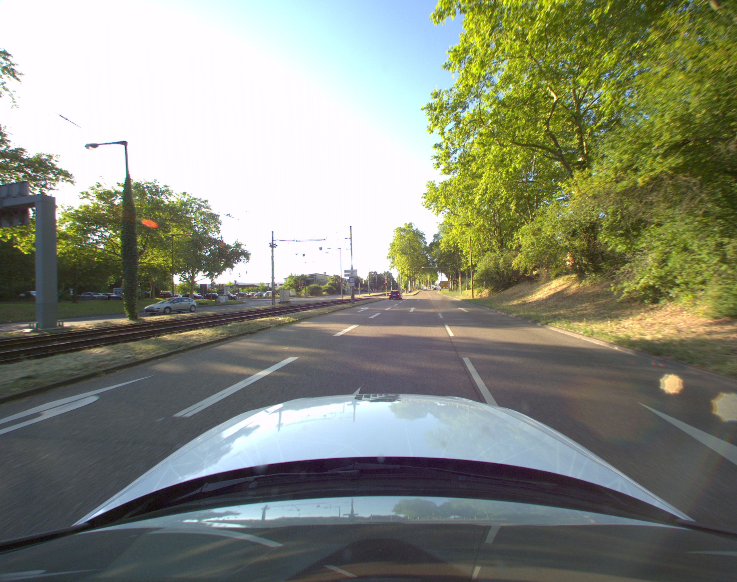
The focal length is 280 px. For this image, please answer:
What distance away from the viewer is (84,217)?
28361 mm

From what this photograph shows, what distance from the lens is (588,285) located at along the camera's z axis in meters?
16.4

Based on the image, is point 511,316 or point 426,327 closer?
point 426,327

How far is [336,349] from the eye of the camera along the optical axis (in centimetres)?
703

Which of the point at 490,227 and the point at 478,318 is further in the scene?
the point at 490,227

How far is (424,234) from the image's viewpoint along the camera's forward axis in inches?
3028

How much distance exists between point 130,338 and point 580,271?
76.2 ft

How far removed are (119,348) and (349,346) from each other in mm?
5679

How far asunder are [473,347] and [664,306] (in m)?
7.85

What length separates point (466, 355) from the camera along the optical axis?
623cm

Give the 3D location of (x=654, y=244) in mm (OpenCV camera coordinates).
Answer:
(10062, -1583, 9897)

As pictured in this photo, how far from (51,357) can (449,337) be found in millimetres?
9669

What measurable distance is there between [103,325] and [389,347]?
48.6ft

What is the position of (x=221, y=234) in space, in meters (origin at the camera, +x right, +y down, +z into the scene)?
(-32.28, -11.46, 58.33)

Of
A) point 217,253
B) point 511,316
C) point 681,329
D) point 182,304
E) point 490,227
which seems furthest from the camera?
point 217,253

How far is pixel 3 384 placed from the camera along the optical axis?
13.7 ft

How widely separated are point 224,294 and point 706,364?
55372 millimetres

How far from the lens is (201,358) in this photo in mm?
6227

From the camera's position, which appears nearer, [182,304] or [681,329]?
[681,329]

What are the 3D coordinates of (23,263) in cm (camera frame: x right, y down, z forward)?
(-4984, -369, 3927)

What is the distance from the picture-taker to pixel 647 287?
1030 cm

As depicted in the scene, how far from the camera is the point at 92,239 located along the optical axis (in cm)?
3022

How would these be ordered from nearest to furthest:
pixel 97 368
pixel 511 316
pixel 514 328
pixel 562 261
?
pixel 97 368 < pixel 514 328 < pixel 511 316 < pixel 562 261
